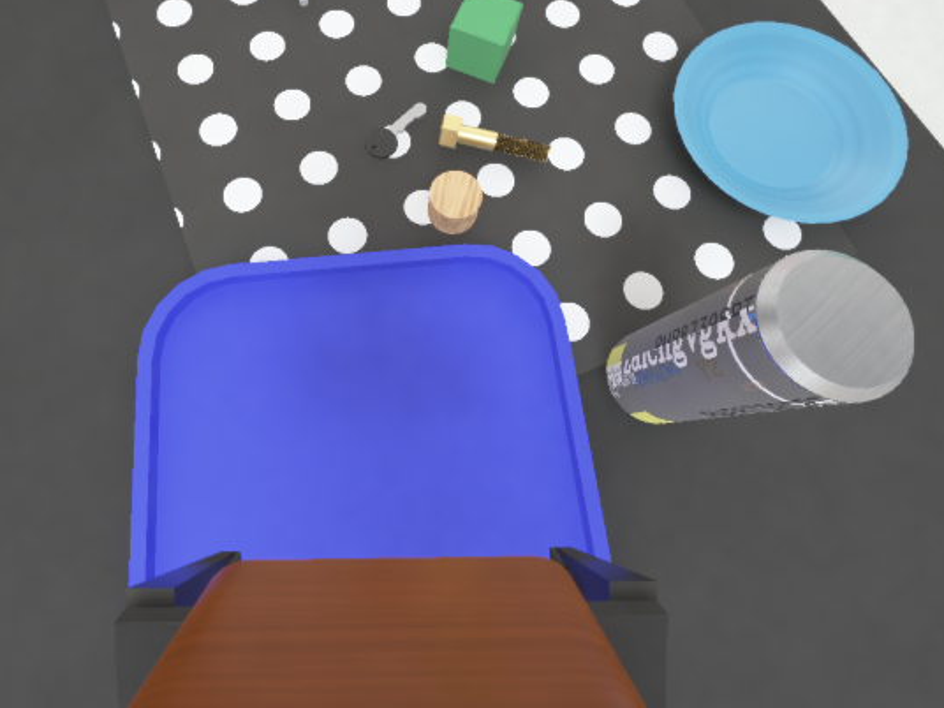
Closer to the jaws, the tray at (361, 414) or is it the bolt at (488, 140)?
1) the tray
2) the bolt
1)

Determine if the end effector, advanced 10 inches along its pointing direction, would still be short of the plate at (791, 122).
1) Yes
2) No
2)

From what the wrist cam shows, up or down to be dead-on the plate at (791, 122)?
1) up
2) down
1)

